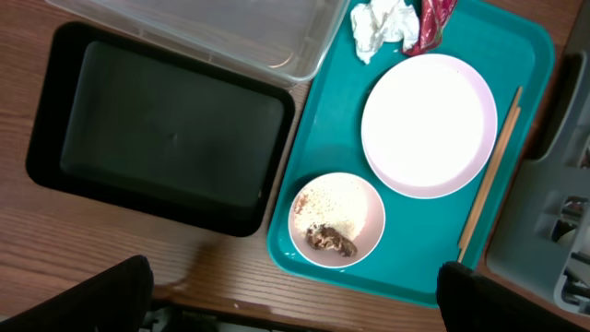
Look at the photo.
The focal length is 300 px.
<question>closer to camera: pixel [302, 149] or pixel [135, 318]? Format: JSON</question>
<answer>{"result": "pixel [135, 318]"}</answer>
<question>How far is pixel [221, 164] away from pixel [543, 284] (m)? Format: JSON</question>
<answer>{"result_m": 0.425}</answer>
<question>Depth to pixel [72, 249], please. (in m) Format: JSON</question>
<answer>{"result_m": 0.384}</answer>
